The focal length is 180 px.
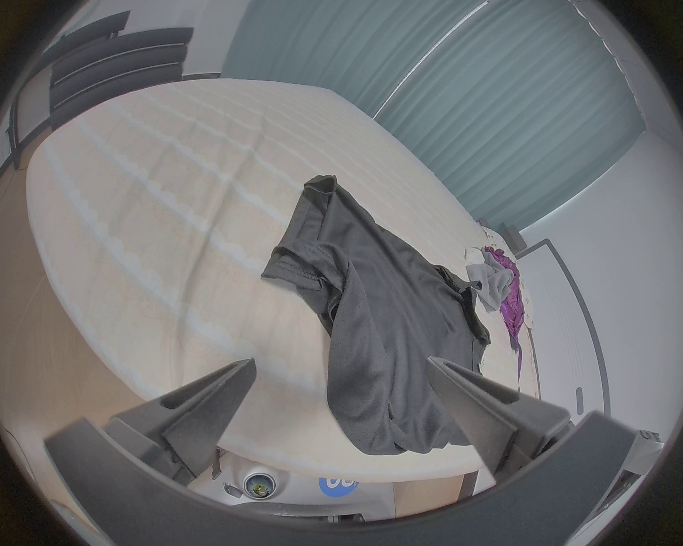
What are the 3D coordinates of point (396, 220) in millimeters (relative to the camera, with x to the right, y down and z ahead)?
(121, -114, 385)

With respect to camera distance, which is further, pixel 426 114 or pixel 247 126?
pixel 426 114

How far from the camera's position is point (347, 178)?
0.36 m

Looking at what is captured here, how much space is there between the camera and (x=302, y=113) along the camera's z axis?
1.401ft

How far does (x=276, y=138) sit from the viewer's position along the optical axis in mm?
298

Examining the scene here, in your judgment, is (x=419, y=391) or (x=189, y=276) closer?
(x=189, y=276)

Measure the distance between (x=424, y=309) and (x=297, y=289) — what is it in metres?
0.22

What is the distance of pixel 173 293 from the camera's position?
0.403 ft

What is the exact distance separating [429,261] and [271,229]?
339 millimetres

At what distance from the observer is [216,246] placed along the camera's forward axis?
162 millimetres

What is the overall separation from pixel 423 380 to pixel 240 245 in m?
0.29

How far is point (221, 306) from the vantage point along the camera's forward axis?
0.14 metres

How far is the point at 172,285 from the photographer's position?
12.5 centimetres

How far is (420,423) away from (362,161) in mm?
557

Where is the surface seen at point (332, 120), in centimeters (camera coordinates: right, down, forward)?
(-2.9, -52.4, 52.3)

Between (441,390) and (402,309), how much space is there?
198 millimetres

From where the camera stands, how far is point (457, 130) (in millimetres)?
1028

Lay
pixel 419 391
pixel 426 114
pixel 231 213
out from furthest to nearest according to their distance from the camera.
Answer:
pixel 426 114
pixel 419 391
pixel 231 213

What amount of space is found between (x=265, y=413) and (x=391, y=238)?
0.31 m

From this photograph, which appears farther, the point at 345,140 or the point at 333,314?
the point at 345,140

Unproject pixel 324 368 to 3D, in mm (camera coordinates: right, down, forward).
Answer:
(-16, 94, 170)

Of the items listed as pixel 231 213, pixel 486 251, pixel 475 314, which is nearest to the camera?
pixel 231 213

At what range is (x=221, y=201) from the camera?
0.603 ft
